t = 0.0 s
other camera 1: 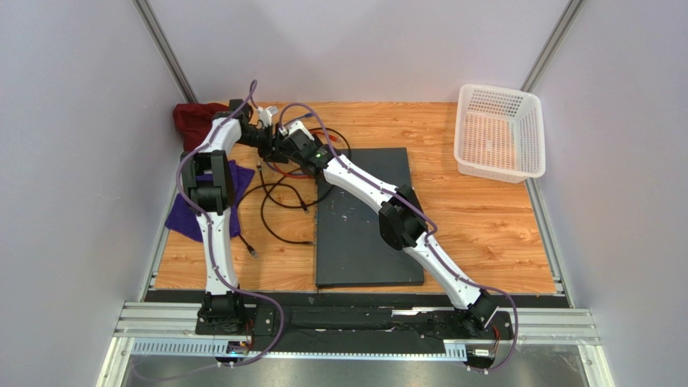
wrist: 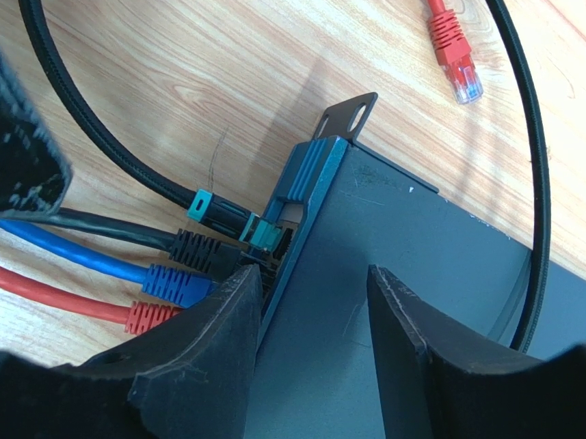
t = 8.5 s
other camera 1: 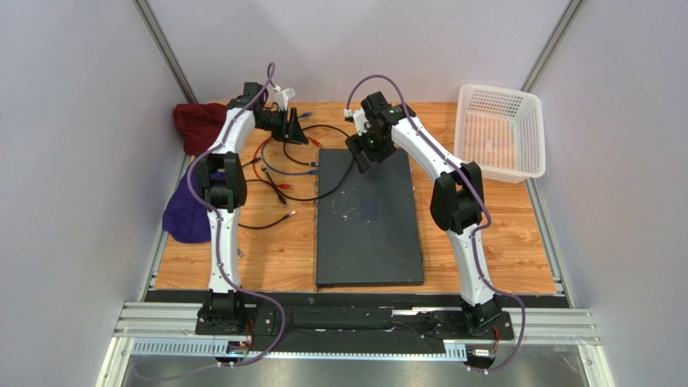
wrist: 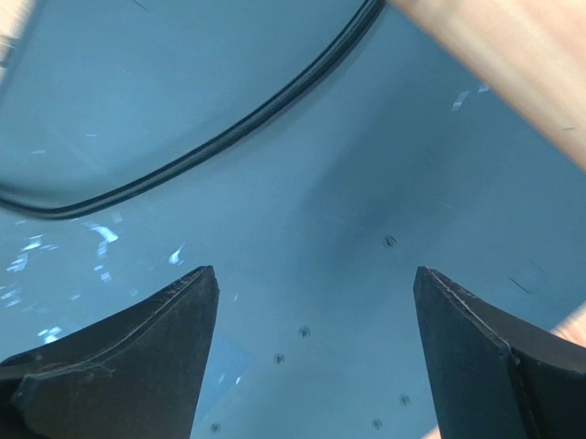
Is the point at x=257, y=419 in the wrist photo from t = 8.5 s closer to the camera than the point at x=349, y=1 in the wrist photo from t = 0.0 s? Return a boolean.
False
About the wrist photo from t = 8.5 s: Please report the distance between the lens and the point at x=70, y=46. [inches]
7.6in
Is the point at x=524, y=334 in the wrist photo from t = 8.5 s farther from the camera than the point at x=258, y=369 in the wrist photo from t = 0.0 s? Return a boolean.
False
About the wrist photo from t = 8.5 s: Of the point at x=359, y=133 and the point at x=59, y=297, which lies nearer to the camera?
The point at x=359, y=133
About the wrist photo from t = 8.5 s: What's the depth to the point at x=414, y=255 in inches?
8.2in
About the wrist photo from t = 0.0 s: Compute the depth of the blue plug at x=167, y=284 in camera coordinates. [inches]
6.2in
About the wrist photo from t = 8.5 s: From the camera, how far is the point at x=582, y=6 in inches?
7.8in
